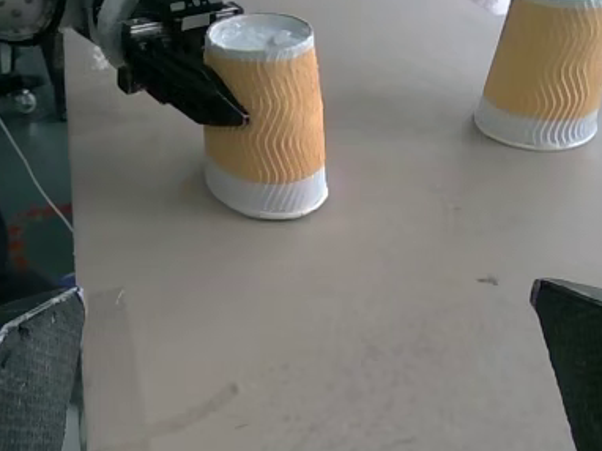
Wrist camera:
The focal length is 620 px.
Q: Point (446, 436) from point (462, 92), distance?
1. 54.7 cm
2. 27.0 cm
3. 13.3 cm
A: 2
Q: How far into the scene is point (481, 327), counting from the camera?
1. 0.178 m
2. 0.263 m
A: 2
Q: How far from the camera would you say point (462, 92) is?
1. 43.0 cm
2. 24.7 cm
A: 1
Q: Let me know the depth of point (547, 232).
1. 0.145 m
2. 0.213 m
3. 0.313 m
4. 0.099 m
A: 3
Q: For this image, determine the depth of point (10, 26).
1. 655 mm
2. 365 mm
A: 2
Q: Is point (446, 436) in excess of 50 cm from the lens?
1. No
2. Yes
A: 1
